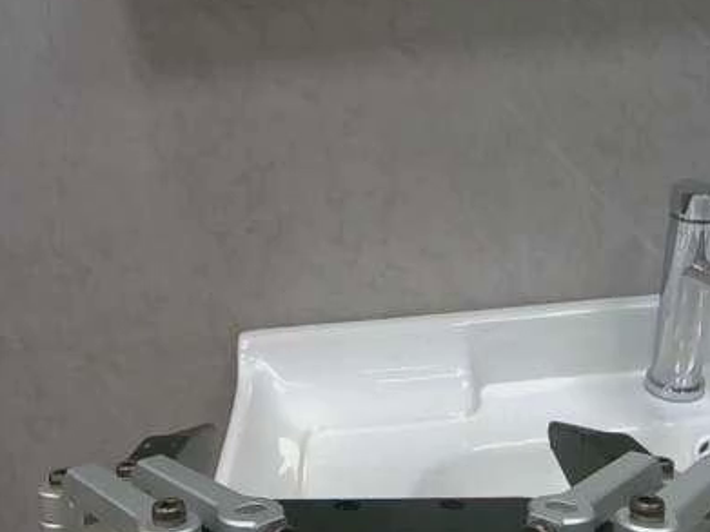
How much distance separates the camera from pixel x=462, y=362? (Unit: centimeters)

Approx. 66.1 centimeters

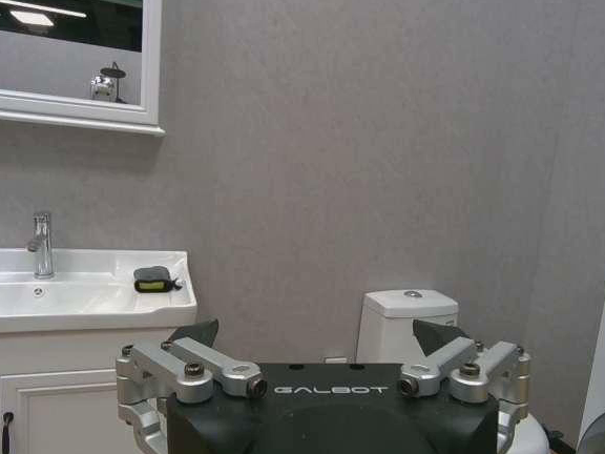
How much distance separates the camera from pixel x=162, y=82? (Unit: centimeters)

Approx. 124.1 centimeters

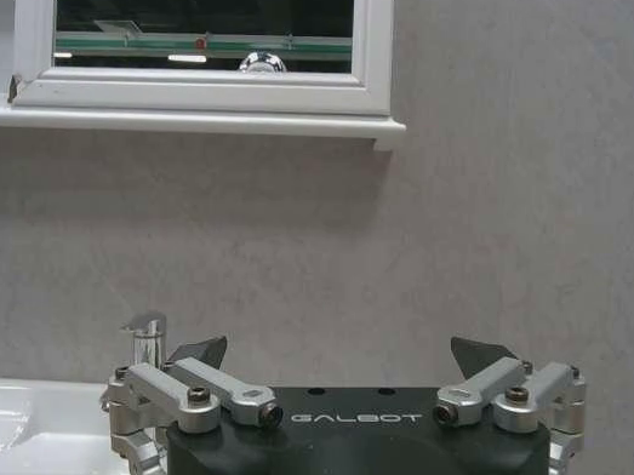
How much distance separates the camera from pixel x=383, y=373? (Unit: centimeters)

Approx. 68.9 centimeters

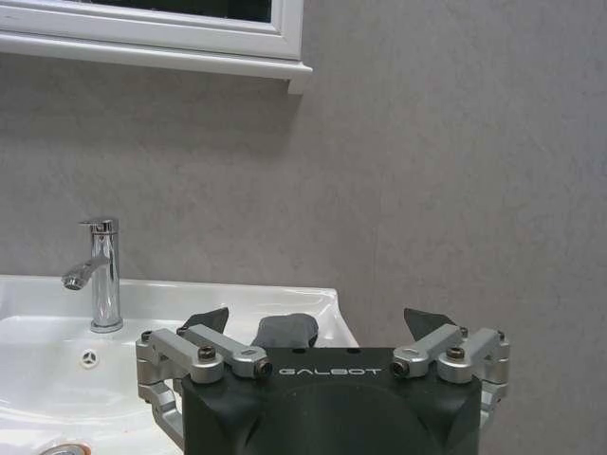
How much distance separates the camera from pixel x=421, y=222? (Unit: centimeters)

Approx. 73.1 centimeters

